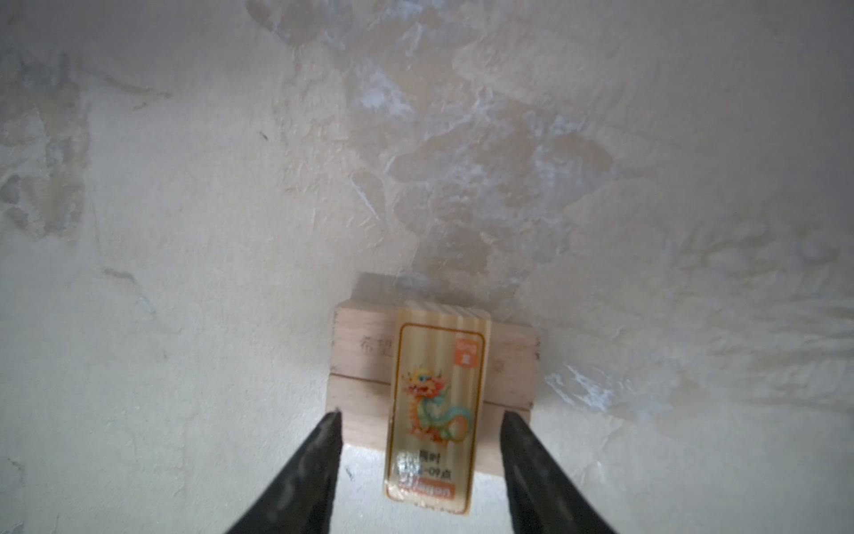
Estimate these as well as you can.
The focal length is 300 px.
* **end effector lateral offset to the printed plank at [434, 406]:** right by 0.2 in
